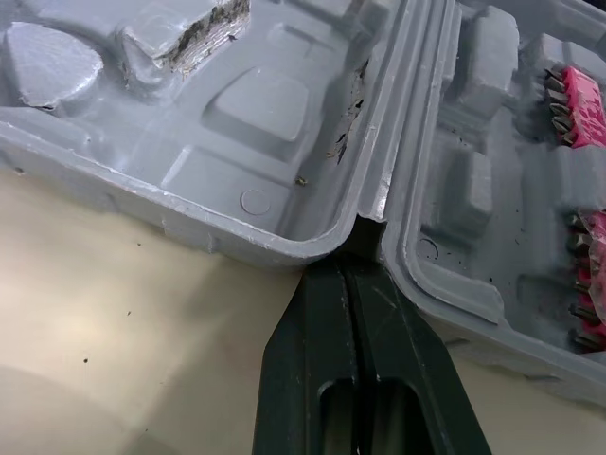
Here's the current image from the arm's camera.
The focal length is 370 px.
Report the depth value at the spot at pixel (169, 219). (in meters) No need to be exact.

0.08 m

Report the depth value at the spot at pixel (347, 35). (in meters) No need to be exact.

0.14 m

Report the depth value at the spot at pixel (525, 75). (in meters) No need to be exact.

0.16 m

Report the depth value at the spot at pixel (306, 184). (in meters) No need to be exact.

0.10 m

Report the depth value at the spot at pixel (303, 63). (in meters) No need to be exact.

0.13 m

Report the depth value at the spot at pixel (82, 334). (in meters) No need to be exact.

0.08 m

